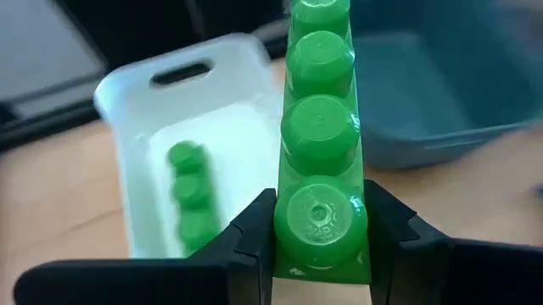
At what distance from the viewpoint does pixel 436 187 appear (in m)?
0.254

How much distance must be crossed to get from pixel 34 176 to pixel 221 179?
0.196 meters

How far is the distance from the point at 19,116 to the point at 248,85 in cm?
25.3

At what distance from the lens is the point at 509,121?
0.766 feet

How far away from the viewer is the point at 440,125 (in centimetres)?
28.3

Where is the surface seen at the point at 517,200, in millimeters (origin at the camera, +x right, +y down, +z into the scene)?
(220, 40, 245)

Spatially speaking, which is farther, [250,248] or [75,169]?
[75,169]

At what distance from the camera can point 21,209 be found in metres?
0.265

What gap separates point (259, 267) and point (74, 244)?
0.259 metres

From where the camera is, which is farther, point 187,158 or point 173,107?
point 173,107

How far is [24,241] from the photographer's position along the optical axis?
0.250 meters

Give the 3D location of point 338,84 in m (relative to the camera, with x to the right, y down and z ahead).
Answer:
(0.026, -0.028, 0.109)

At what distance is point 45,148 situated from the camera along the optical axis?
29.6cm

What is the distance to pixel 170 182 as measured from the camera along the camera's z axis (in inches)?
10.44

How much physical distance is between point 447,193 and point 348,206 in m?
0.226

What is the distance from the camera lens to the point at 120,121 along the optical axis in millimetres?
254

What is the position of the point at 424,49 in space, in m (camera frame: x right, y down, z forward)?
(0.181, -0.128, 0.328)

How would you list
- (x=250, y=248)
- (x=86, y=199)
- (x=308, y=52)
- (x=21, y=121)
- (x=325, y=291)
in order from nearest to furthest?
1. (x=250, y=248)
2. (x=308, y=52)
3. (x=325, y=291)
4. (x=86, y=199)
5. (x=21, y=121)

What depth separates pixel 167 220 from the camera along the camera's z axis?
24.8 cm

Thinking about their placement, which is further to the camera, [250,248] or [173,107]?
[173,107]

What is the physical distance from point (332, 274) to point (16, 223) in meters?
0.316

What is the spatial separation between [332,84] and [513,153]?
0.871ft

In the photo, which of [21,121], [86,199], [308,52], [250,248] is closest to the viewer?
[250,248]
